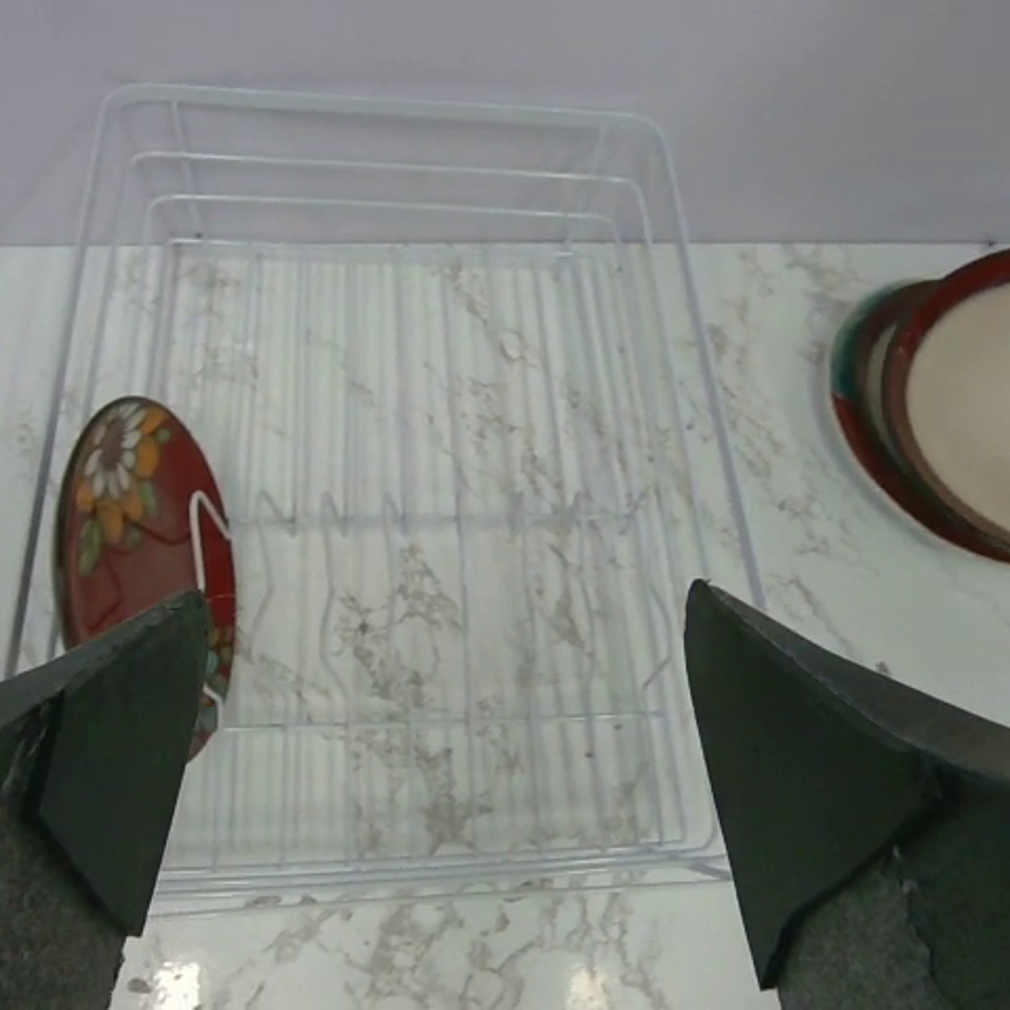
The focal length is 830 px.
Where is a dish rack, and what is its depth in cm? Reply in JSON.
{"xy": [411, 314], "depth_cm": 53.5}
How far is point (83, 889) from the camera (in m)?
0.099
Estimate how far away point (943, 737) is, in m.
0.081
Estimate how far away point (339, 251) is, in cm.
54.8
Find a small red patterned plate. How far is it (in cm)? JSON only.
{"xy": [139, 537], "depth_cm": 35.7}
